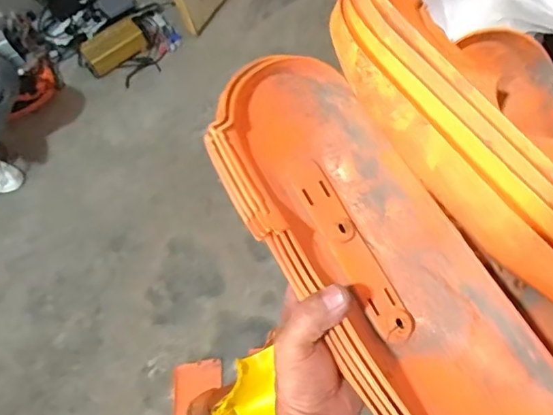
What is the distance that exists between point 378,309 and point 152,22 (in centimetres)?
168.3

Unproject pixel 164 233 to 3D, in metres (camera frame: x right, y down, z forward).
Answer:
(-0.324, 0.078, 1.518)

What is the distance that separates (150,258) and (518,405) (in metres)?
1.274

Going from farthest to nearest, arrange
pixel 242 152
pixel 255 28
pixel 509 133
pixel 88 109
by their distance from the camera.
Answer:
pixel 255 28
pixel 88 109
pixel 242 152
pixel 509 133

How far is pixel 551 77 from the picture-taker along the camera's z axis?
1.312ft

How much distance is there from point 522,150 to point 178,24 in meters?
1.724

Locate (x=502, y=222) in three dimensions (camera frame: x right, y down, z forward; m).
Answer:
(0.141, 0.009, 0.310)

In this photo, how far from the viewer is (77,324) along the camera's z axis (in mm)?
1447

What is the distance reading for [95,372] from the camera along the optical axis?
4.516 ft

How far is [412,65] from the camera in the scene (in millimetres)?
303

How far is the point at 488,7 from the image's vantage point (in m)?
1.098

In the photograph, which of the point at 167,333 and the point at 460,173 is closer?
the point at 460,173

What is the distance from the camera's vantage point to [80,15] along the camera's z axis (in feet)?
5.936

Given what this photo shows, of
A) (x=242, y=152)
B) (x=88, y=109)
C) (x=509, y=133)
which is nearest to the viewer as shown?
(x=509, y=133)

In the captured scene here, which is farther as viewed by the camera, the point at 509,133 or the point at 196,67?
the point at 196,67

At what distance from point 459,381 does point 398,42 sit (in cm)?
23.4

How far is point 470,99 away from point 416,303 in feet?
0.514

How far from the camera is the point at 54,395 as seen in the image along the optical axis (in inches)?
52.29

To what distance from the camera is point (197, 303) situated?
1.443 m

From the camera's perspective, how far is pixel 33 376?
1.339 metres

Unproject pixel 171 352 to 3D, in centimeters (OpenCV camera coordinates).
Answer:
(-28.3, 39.1, 138.3)

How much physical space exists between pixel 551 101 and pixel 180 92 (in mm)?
1564

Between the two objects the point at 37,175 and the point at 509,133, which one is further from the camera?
the point at 37,175
